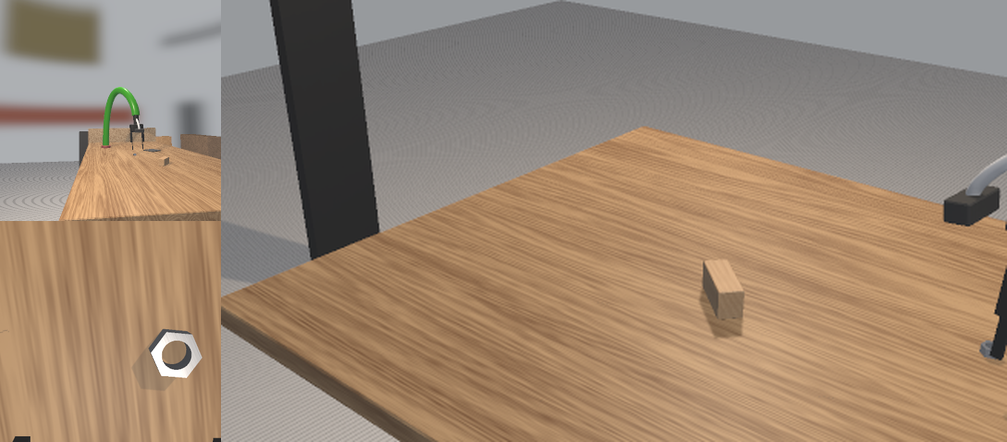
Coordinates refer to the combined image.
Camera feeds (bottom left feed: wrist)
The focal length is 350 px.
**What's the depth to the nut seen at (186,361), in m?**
The estimated depth of the nut seen at (186,361) from the camera is 0.155 meters.

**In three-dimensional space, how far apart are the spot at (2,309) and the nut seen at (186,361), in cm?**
The direct distance between the spot at (2,309) and the nut seen at (186,361) works out to 8.6 centimeters.

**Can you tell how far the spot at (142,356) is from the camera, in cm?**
Seen from the camera, the spot at (142,356) lies at a depth of 16.1 centimeters.

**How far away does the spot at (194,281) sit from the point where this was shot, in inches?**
From the viewpoint of this photo, the spot at (194,281) is 6.1 inches away.

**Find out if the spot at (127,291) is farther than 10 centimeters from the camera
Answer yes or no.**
Yes

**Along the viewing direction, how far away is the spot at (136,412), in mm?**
The depth of the spot at (136,412) is 165 millimeters.

